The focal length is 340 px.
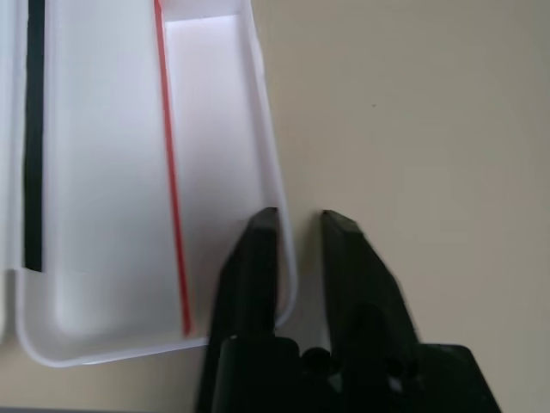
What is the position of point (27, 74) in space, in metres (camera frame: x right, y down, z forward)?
(-0.091, -0.050, 0.124)

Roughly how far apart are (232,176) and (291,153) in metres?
0.02

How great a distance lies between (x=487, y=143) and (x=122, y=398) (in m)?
0.16

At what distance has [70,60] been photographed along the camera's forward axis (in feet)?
0.42

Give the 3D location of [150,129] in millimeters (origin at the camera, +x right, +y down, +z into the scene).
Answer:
(-46, -29, 124)

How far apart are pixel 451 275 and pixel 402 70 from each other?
0.278 ft

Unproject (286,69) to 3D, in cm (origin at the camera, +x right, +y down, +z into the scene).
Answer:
(0.5, -5.8, 14.0)

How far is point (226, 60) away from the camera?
0.14 meters

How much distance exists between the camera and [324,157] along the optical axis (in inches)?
5.13

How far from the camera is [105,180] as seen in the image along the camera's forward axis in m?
0.12

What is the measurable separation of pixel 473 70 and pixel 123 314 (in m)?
0.17

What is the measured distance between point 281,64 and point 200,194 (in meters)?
0.07

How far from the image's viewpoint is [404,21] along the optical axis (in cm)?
14.9

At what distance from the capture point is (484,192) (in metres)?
0.13

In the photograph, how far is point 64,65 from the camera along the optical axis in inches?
5.03

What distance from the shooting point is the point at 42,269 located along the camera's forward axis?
11.1 centimetres

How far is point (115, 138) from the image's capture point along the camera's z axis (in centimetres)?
12.2

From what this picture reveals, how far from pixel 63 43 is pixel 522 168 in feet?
0.61
